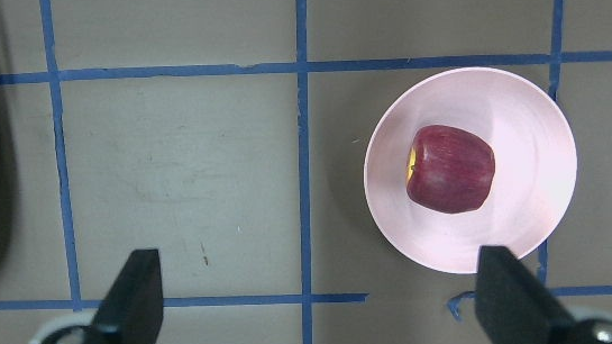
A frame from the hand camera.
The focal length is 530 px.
### What's the apple located at (451,168)'s width?
7.1 centimetres

### Tell me the distance from the viewpoint to the apple located at (451,168).
43.8 centimetres

### What is the Euclidean distance between the plate located at (523,108) and the apple located at (451,168)?
11.4 centimetres

